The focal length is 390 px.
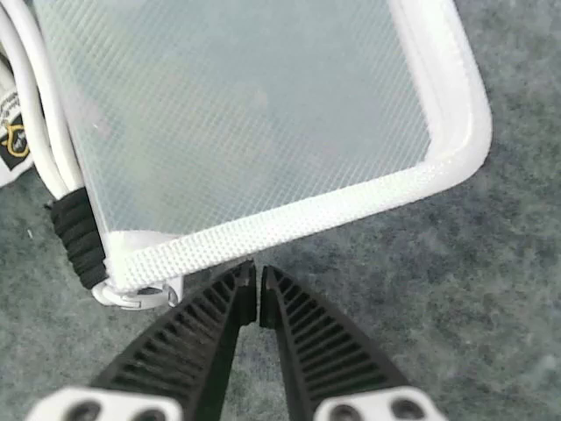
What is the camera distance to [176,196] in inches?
5.38

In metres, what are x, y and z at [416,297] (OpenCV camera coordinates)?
(0.042, 0.029, 0.131)

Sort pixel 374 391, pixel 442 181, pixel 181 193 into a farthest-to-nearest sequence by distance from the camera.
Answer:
pixel 181 193, pixel 442 181, pixel 374 391

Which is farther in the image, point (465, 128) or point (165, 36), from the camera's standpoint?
point (165, 36)

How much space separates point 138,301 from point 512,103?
0.143 m

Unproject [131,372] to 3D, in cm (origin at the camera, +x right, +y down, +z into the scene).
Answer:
(-3.3, 3.4, 8.4)

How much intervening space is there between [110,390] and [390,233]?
0.094m

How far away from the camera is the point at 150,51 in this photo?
14.6cm

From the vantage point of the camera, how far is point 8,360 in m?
0.136

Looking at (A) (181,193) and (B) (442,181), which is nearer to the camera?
(B) (442,181)

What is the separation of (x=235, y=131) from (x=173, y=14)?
0.051 meters

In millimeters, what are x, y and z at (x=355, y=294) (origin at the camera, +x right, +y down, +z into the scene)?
(22, 28, 132)

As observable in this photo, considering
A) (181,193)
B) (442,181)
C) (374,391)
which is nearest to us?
(374,391)

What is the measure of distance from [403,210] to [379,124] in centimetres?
3.1

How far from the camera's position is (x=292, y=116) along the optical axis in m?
0.141

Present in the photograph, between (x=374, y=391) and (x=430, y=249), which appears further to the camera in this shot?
(x=430, y=249)

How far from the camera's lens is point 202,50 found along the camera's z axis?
14.5 centimetres

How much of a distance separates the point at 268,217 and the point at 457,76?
0.079 meters

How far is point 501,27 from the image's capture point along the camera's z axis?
14.2cm

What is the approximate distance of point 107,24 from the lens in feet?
0.487

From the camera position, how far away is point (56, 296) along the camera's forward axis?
0.139 metres

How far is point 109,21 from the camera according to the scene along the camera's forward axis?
14.9cm

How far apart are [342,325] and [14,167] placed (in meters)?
0.127
